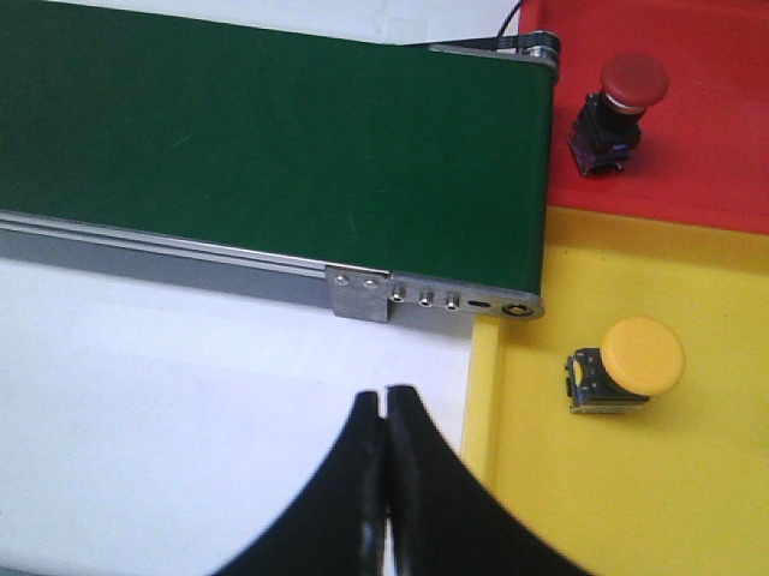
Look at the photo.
Should the TCP slide left or right to align with the yellow tray at (655, 491)? Format: JSON
=> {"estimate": "right"}
How far away is the red plastic tray at (698, 168) from the hand's fingertips in inches? Format: JSON
=> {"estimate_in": 14.8}
Forward gap along the gripper's axis between gripper tips and the yellow-capped button in inches? Format: JSON
=> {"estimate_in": 5.8}
